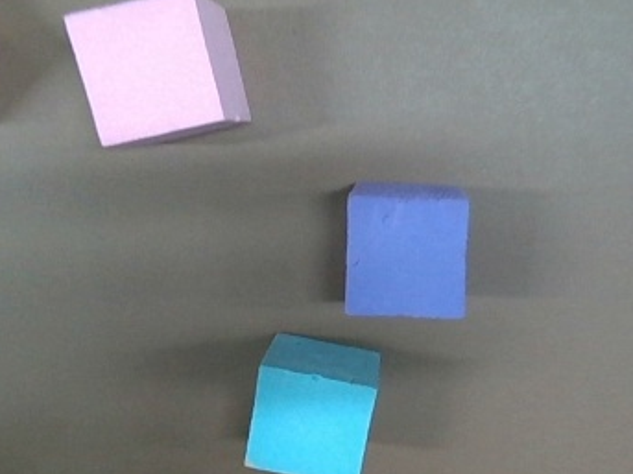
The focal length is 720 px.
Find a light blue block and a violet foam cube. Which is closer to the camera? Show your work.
Light blue block: at (316, 384), depth ≈ 36.3 cm
Violet foam cube: at (157, 56), depth ≈ 32.1 cm
Comparison: 32.1 < 36.3
Answer: violet foam cube
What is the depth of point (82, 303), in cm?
41.3
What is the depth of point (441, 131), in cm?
38.7
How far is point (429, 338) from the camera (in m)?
0.417
